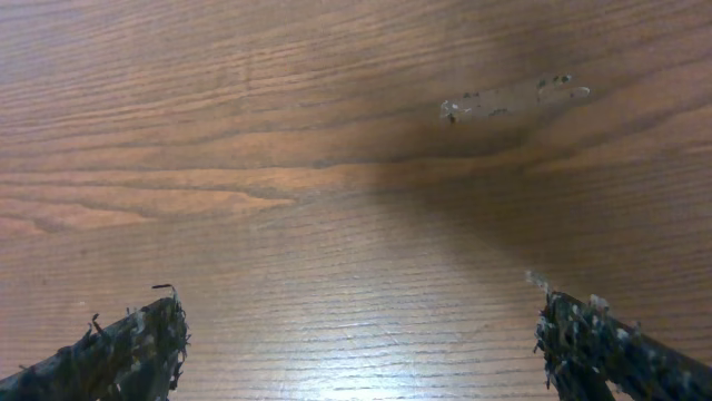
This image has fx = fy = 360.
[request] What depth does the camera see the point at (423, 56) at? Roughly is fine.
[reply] ~226mm.
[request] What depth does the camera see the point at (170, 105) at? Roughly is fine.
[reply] ~264mm.
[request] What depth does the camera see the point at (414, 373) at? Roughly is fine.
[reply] ~195mm.
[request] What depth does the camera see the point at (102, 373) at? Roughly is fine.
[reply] ~69mm.
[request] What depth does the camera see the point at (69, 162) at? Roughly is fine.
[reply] ~276mm.
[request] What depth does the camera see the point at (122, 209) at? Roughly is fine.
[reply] ~256mm.
